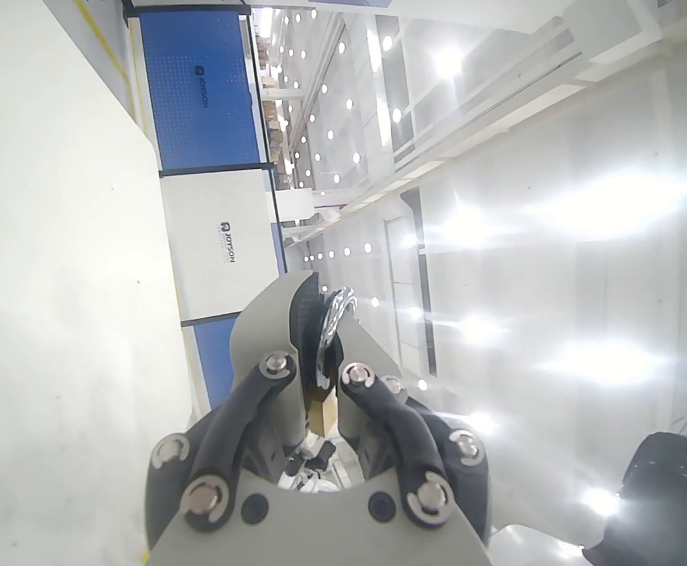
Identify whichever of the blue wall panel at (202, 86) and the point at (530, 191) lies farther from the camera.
the point at (530, 191)

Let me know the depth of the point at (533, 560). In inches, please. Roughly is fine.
15 in

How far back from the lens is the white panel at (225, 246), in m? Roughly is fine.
3.05 m

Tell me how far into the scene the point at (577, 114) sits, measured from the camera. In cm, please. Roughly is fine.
341 cm

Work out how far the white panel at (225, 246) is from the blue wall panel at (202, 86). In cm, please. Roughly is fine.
157 cm

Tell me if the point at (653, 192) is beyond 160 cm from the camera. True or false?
true

